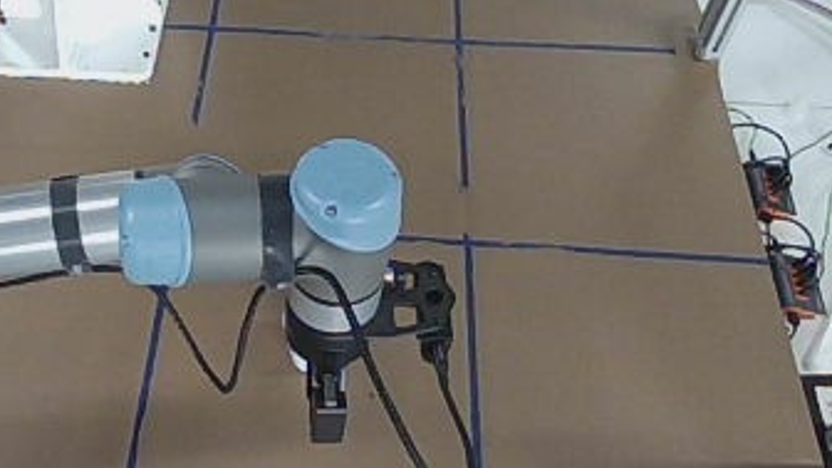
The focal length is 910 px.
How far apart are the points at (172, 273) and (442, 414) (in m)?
0.566
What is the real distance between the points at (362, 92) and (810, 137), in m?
0.743
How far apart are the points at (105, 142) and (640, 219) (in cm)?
76.8
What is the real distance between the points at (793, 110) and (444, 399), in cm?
86.8
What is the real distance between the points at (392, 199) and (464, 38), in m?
0.939
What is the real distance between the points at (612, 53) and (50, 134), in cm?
88.4
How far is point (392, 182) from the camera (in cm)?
61.1
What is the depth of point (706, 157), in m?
1.324
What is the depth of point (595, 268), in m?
1.218
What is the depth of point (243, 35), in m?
1.470
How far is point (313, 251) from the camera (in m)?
0.621
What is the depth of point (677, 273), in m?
1.214
